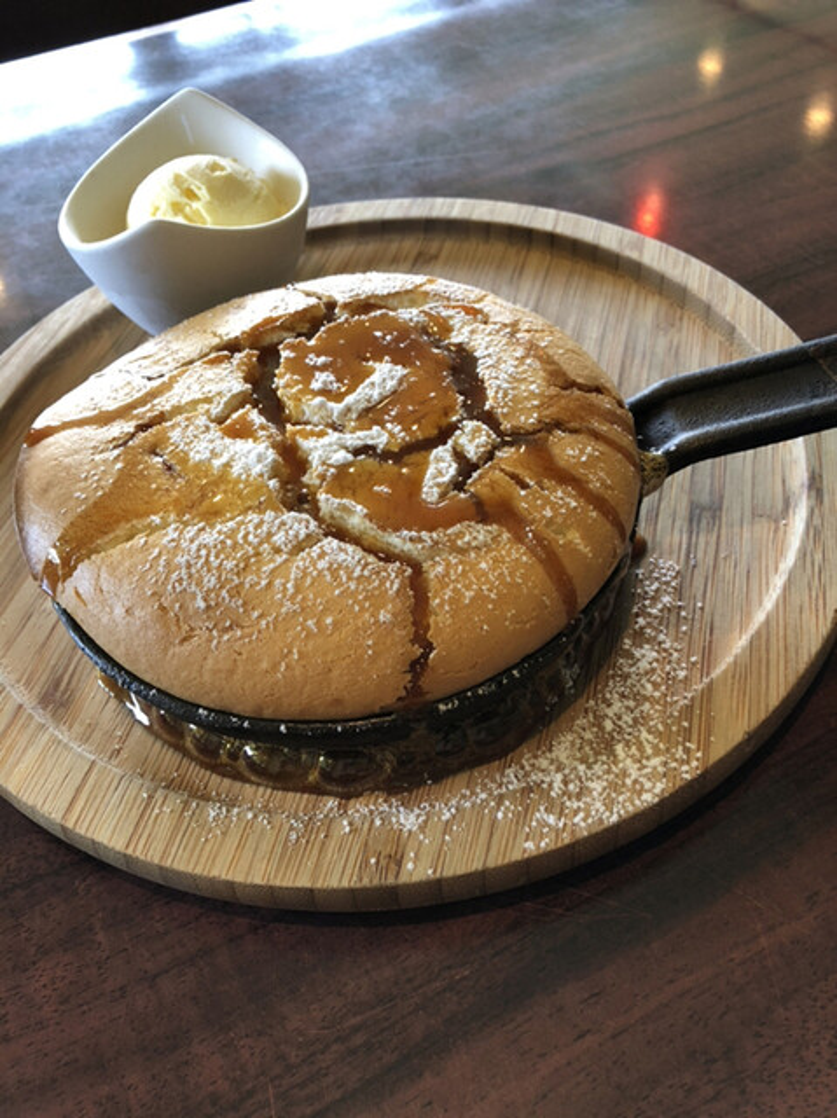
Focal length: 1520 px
**Question:** Is it the scoop of vanilla ice cream or the cracked crust at x=331, y=498 that's closer to the camera?
**Answer:** The cracked crust is the nearer one.

**Question:** What's the camera's distance to pixel x=582, y=437?
**Answer:** I'd estimate 39.2 cm.

**Question:** What's the distance to pixel x=502, y=451 from the camera position?
**Answer:** Roughly 38.4 cm.

**Question:** What's the depth of pixel x=476, y=378 in this frame?
**Answer:** Close to 40.2 cm.

**Question:** Tell me the distance between the camera and pixel x=729, y=725.
**Answer:** Around 38.3 cm.

